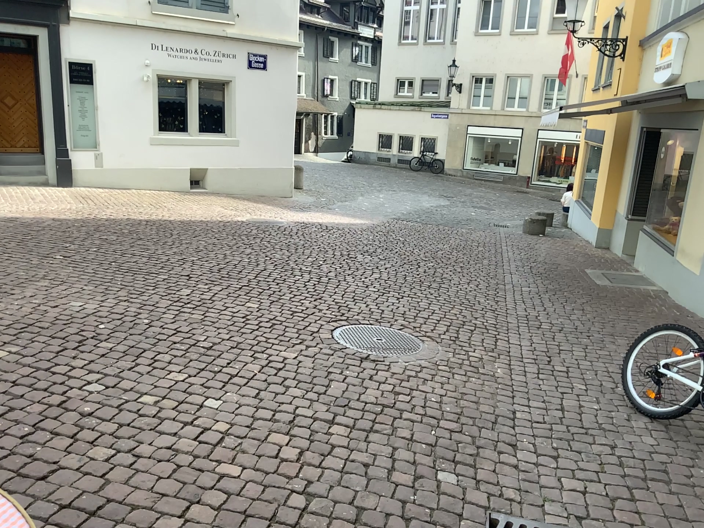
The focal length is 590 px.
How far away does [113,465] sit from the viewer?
2.48m

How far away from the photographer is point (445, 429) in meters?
3.19

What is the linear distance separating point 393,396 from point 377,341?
0.93 meters

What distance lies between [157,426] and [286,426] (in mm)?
629

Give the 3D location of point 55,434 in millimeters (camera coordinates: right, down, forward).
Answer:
(-1317, 770, 2650)

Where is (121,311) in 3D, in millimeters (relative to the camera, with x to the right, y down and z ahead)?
(-1692, 349, 4402)

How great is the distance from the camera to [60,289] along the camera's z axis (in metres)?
4.77

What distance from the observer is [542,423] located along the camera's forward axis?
11.2ft

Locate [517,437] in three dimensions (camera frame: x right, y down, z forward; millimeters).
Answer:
(939, 951, 3221)

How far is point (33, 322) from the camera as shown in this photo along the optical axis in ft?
13.0

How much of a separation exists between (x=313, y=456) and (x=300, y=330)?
1797 millimetres

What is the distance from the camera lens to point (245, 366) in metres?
3.68

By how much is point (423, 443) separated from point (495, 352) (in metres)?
1.79

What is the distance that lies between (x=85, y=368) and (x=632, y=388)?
3.36 metres

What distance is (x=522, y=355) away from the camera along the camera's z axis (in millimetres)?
4617

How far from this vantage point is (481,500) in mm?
2574

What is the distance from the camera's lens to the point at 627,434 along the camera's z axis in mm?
3344

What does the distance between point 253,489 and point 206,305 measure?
8.36ft
